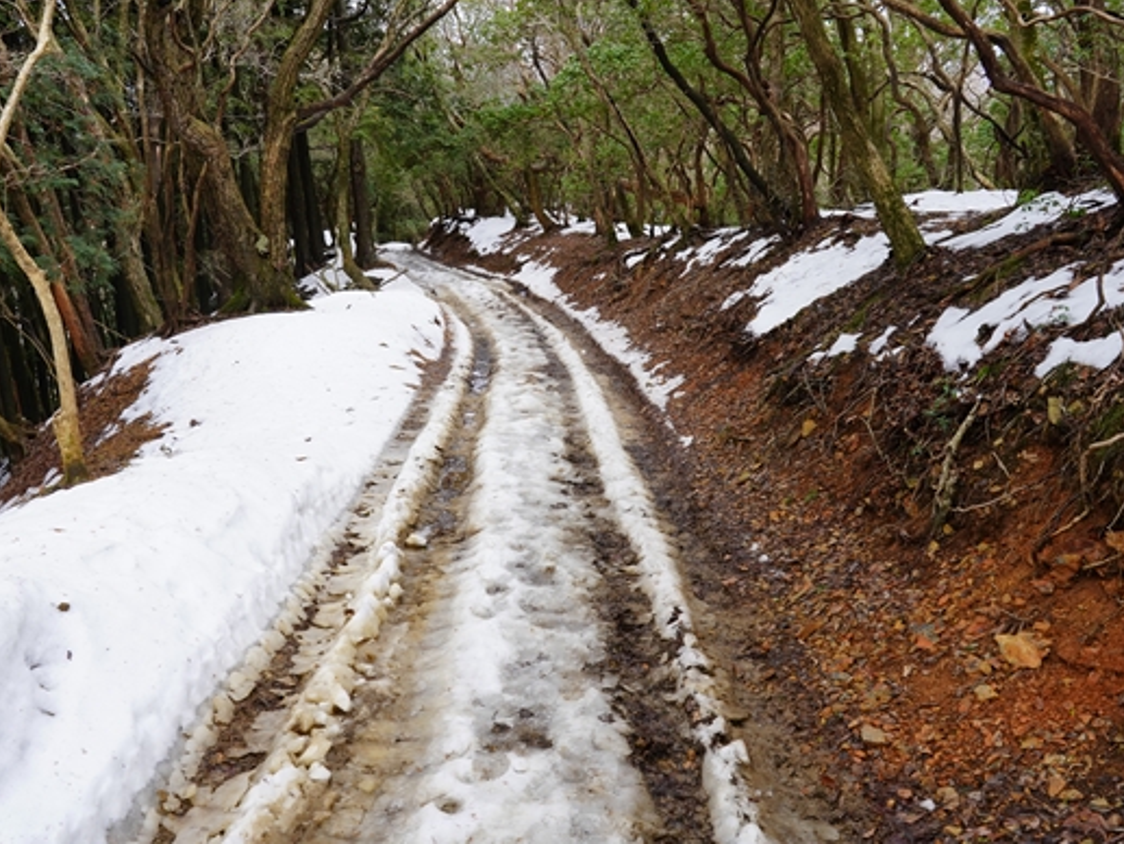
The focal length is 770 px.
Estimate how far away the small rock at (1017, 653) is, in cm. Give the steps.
Edges: (998, 651), (1045, 651)
Actual span ≈ 22.1 cm
Span in the image = 1045 - 998 = 47 px
Distance = focal length · actual span / span in the image = 770 · 22.1 / 47 = 362.1 cm
